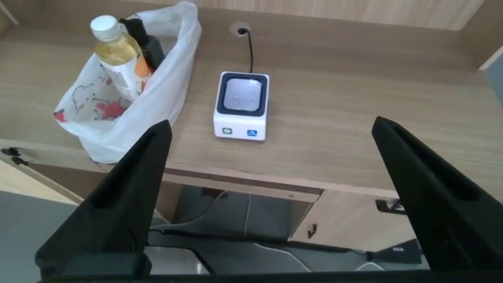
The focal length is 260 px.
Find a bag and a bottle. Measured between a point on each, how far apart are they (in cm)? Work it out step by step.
Bag: pixel (93, 113), depth ≈ 47.2 cm
Bottle: pixel (118, 50), depth ≈ 40.9 cm
Gap across the image ≈ 12.3 cm
Depth gap = 47.2 - 40.9 = 6.3 cm
Total distance = sqrt(gap across the image^2 + depth gap^2) = sqrt(12.3^2 + 6.3^2) = 13.8 cm
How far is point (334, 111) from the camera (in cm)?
53.5
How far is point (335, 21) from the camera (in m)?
0.696
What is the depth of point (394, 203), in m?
0.503
